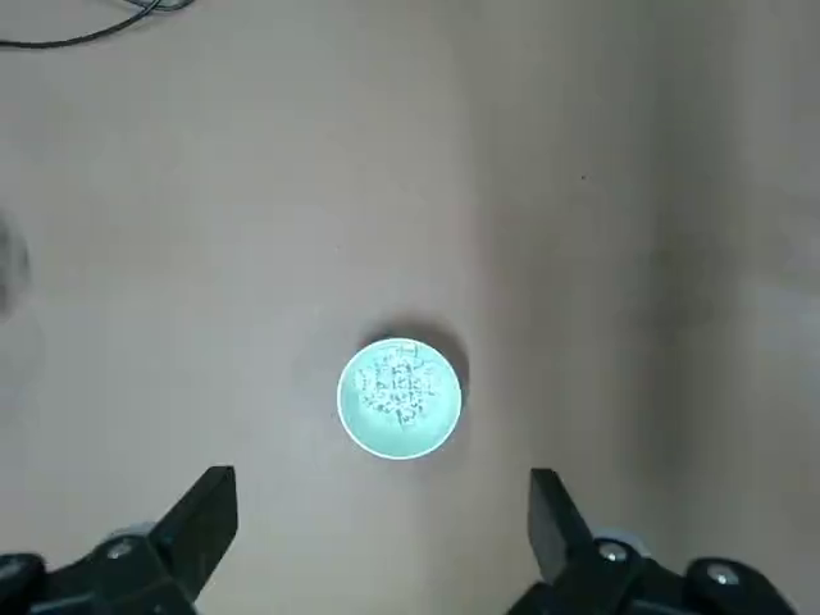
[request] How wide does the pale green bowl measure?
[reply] 13.9cm
